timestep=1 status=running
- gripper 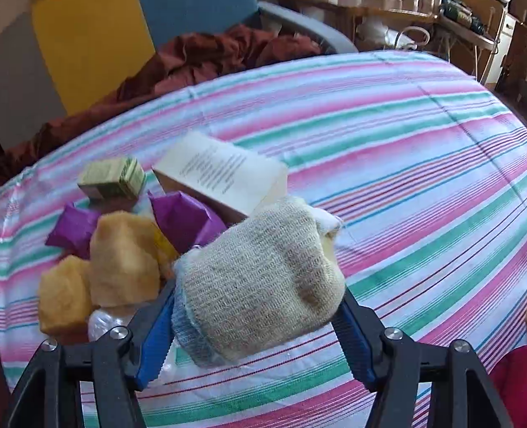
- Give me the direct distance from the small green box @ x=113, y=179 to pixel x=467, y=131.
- about 483 mm
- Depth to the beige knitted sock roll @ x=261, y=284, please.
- about 88 mm
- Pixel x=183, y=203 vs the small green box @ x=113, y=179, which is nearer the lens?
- pixel x=183, y=203
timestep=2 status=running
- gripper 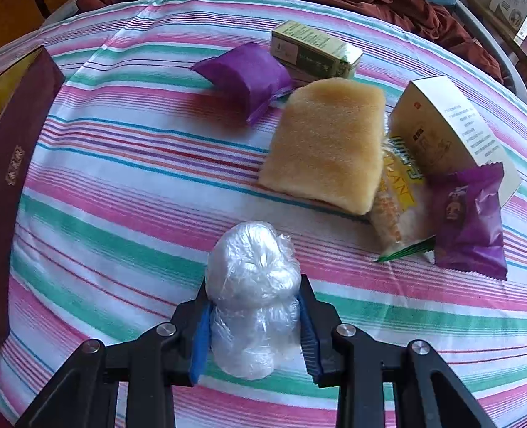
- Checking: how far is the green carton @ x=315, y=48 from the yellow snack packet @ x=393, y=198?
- about 125 mm
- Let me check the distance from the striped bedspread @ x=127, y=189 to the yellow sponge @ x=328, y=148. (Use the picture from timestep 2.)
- about 121 mm
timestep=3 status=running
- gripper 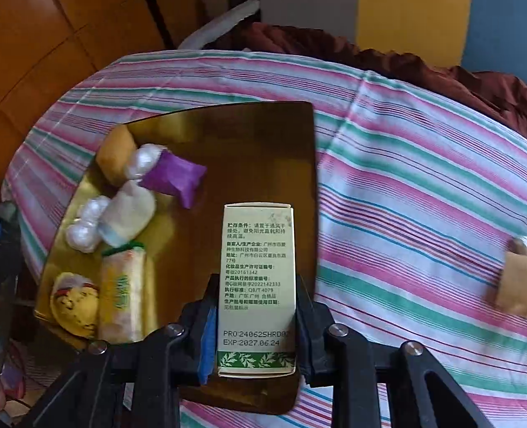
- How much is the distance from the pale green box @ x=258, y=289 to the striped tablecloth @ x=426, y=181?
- about 246 mm
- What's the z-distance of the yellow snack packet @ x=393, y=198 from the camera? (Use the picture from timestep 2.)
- about 130 mm
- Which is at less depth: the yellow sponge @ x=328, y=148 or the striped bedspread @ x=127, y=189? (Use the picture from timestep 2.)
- the yellow sponge
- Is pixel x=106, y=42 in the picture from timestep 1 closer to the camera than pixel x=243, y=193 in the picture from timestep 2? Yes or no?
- no
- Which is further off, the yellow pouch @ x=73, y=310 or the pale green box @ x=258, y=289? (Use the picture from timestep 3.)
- the yellow pouch
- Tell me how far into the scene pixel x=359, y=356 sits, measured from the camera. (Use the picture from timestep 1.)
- about 74 mm
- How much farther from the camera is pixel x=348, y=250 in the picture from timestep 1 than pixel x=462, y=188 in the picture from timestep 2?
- 108 mm
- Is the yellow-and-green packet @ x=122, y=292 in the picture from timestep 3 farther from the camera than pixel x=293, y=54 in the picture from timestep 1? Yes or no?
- no
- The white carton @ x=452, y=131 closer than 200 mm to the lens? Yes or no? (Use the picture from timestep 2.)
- yes
